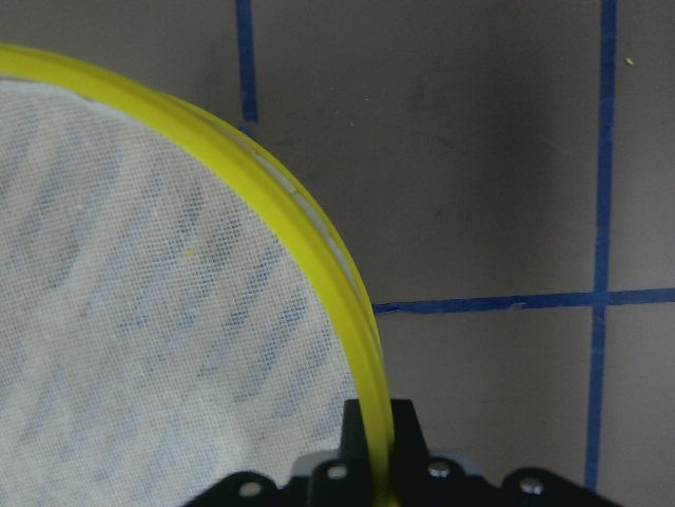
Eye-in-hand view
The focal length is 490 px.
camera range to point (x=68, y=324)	18.9 cm
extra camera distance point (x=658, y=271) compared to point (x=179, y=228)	16.9 cm
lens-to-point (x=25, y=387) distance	19.3 cm
